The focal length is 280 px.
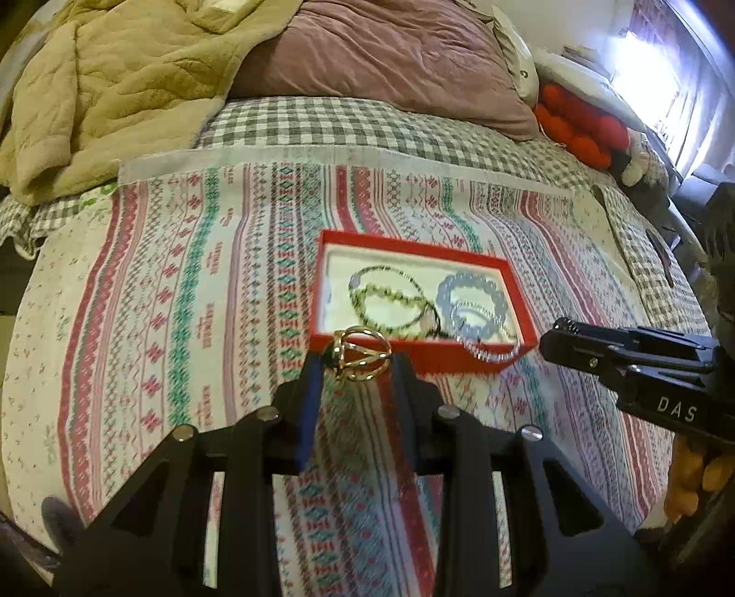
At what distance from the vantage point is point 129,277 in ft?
0.736

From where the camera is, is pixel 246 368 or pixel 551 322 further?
pixel 551 322

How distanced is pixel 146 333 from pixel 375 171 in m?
0.308

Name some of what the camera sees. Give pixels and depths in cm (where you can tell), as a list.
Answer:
- clear chain [487,352]
- green bead bracelet [386,299]
- patterned cloth [184,299]: 21.0 cm
- blue bead bracelet [473,303]
- red box [414,361]

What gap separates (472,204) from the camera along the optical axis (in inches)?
14.84

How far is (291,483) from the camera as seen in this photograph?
0.150m

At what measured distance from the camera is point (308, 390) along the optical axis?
8.5 centimetres

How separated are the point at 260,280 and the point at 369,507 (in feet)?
0.657

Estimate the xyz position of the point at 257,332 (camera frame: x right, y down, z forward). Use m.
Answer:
(-0.076, 0.033, 0.208)

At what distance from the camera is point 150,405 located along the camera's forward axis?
15.8 centimetres

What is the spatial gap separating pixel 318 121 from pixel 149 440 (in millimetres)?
423

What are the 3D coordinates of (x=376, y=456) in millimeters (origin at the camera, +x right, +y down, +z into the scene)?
(14, 116, 171)

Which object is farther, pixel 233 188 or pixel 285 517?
pixel 233 188

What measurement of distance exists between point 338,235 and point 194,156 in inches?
8.82

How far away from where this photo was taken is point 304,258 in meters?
0.260

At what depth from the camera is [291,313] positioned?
228 mm

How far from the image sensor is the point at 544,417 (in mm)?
204
